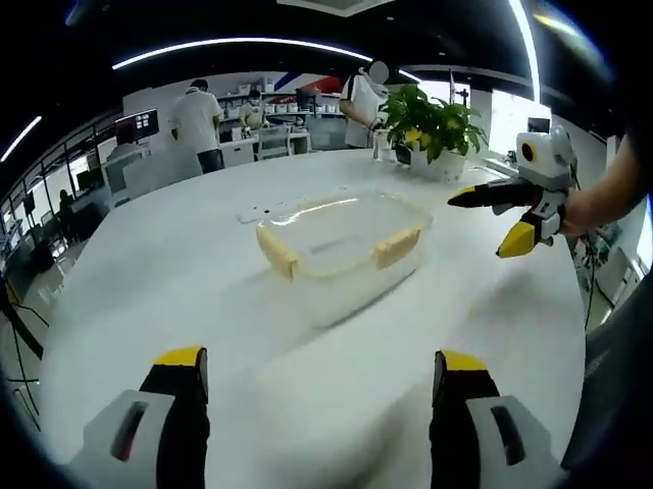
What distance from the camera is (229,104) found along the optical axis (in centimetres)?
413.4

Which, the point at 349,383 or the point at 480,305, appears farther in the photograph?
the point at 480,305

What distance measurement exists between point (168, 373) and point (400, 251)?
184mm

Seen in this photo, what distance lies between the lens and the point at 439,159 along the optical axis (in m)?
0.579

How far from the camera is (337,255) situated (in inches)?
10.95

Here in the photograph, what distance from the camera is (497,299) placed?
0.200 metres

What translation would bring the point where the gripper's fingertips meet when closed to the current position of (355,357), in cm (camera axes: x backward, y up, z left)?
(-3.6, -3.5, -2.8)

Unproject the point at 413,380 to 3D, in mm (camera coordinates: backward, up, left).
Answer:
(-137, -101, -70)

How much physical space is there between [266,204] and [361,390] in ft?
1.266

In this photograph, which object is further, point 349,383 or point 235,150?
point 235,150

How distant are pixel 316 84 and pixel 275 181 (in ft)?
19.162

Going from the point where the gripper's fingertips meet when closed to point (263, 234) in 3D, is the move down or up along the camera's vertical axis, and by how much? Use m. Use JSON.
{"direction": "up", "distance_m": 0.066}

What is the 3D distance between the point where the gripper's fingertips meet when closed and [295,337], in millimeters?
63

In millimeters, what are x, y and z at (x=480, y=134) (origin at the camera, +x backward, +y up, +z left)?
(-494, 386, -515)

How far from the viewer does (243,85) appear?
392.6 cm

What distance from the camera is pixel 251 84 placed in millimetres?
3997

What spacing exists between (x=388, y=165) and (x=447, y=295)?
701 mm

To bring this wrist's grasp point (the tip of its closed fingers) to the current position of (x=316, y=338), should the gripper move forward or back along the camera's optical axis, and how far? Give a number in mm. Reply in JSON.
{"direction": "forward", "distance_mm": 53}

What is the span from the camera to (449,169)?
0.578 meters

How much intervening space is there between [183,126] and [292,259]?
2.512m

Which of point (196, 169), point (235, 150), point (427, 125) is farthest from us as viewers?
point (235, 150)

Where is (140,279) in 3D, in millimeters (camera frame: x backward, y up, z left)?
(-231, -41, 270)

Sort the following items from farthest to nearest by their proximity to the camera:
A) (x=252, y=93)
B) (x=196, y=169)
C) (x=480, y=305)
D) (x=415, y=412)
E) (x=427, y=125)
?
(x=252, y=93)
(x=196, y=169)
(x=427, y=125)
(x=480, y=305)
(x=415, y=412)

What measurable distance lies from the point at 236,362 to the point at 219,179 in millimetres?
674

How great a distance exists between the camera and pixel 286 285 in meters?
0.233

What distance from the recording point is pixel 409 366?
0.487 feet

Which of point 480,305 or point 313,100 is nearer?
point 480,305
